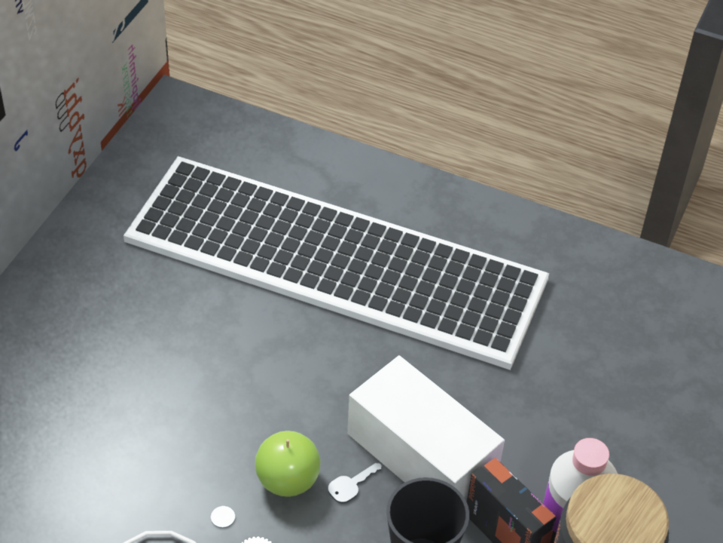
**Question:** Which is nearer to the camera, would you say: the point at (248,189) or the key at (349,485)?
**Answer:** The key at (349,485).

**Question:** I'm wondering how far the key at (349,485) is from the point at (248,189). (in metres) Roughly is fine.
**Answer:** 0.4 m.

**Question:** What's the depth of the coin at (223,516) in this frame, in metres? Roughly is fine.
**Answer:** 1.4 m.

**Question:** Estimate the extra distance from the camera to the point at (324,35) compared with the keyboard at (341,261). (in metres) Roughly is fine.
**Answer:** 1.4 m.

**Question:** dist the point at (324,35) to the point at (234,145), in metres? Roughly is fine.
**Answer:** 1.3 m.

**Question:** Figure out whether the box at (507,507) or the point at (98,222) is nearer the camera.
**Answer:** The box at (507,507).

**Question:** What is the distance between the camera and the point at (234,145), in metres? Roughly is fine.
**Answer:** 1.7 m.

